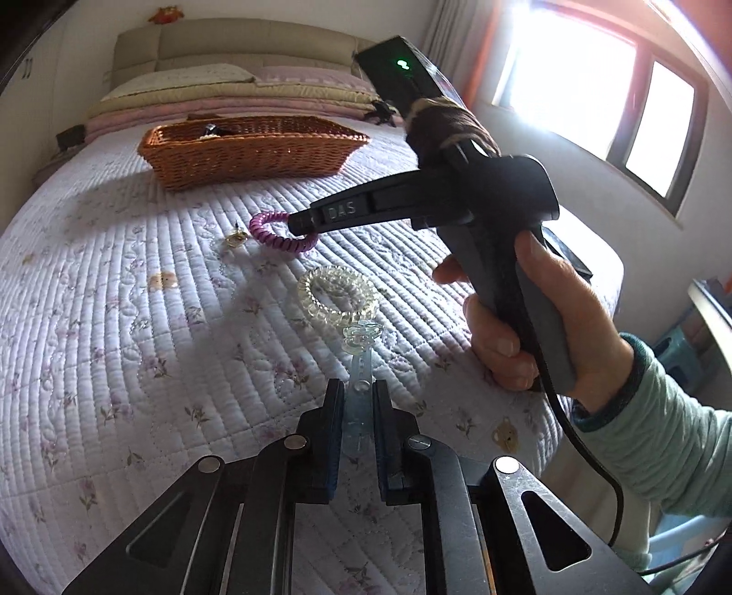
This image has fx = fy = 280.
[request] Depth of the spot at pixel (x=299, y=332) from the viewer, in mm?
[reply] About 153 mm.
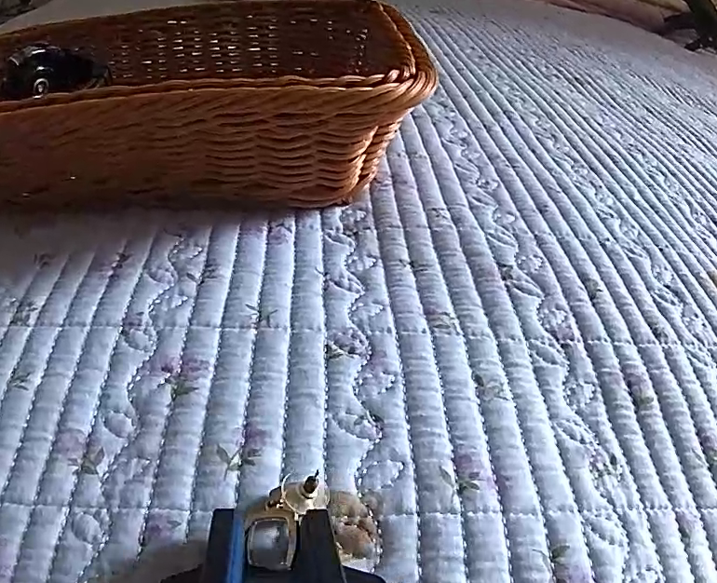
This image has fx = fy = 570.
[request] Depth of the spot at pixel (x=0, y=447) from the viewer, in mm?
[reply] About 133 mm.
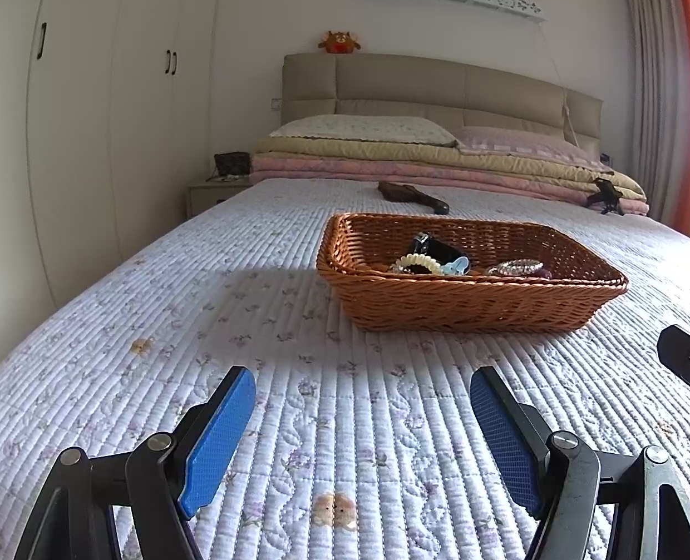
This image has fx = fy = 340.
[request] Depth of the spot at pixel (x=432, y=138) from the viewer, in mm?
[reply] About 1175 mm.
